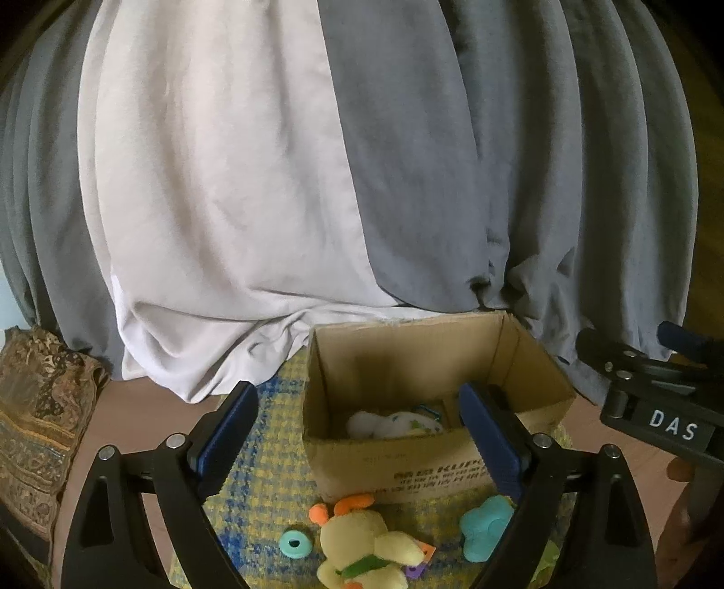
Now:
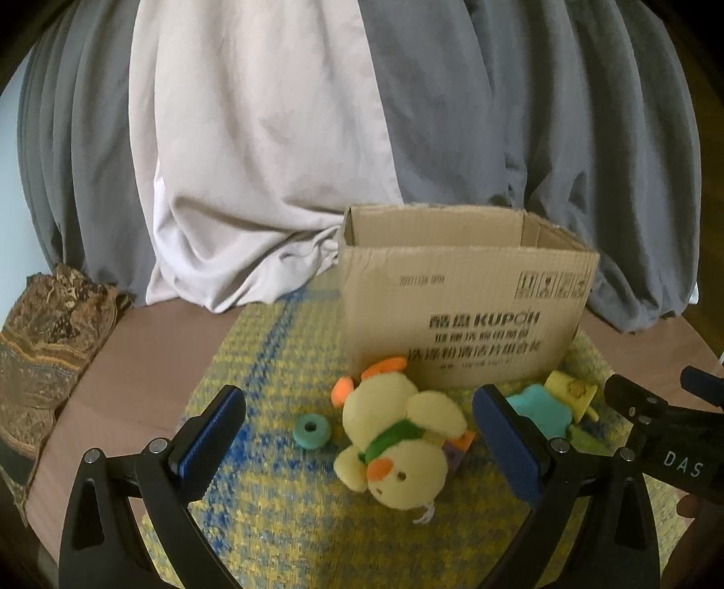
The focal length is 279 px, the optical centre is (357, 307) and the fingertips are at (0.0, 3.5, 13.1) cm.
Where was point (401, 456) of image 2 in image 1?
[369, 582]
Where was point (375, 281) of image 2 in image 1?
[339, 461]
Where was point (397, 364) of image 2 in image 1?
[365, 502]
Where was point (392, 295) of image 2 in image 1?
[356, 467]
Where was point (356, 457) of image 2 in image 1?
[334, 571]
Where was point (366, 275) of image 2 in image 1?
[331, 458]
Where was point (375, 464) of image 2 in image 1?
[349, 583]
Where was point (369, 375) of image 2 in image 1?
[340, 512]
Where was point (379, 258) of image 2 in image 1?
[342, 450]
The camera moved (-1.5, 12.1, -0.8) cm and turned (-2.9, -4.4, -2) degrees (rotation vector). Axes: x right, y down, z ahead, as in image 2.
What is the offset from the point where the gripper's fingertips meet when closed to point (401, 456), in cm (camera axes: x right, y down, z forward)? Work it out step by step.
Same point in image 1: (369, 582)
Lens distortion: too large to triangulate
Depth ≈ 16.2 cm
Right of the camera ≈ 2.9 cm
Down from the camera ≈ 9.8 cm
From the fingertips = (right, down, depth) - fingertips = (2.9, 9.8, 16.2) - (0.0, 3.5, 13.1) = (2.9, 6.3, 3.1) cm
Between the fingers? no
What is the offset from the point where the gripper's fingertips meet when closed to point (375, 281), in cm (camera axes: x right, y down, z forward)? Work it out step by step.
Same point in image 1: (339, 461)
Lens distortion: too large to triangulate
Depth ≈ 19.5 cm
Right of the camera = (x - centre x) · depth / focal length = (375 - 357) · 19.5 / 279 = 1.3 cm
Down from the camera = (y - centre y) · depth / focal length = (281 - 307) · 19.5 / 279 = -1.8 cm
From the fingertips = (right, down, depth) - fingertips = (1.3, -1.8, 19.5) - (0.0, 3.5, 13.1) = (1.3, -5.3, 6.4) cm
Between the fingers? no
